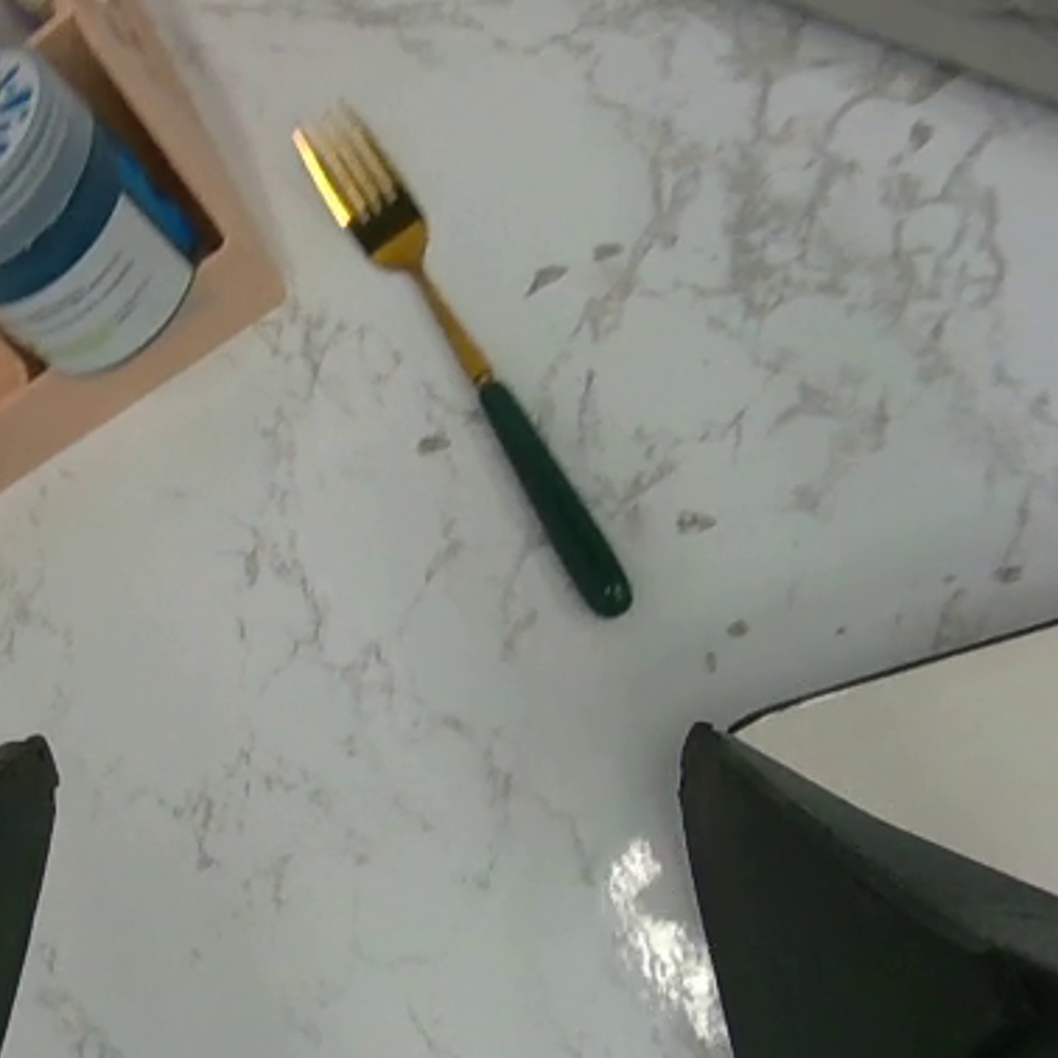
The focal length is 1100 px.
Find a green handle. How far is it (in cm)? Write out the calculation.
Position in the image: (572, 533)
Endpoints: (490, 382), (619, 614)
Size in the image = sqrt((619 - 490)^2 + (614 - 382)^2) = 265 px
Physical size: about 8.2 cm
Depth = focal length * physical size / size in the image = 1100 * 8.2 / 265 = 34.0 cm
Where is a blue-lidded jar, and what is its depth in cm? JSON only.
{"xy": [6, 186], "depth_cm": 28.2}
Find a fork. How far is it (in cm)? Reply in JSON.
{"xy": [368, 197], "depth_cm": 36.3}
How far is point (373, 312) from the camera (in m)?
0.364
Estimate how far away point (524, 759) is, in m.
0.330
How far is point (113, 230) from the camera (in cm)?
30.5
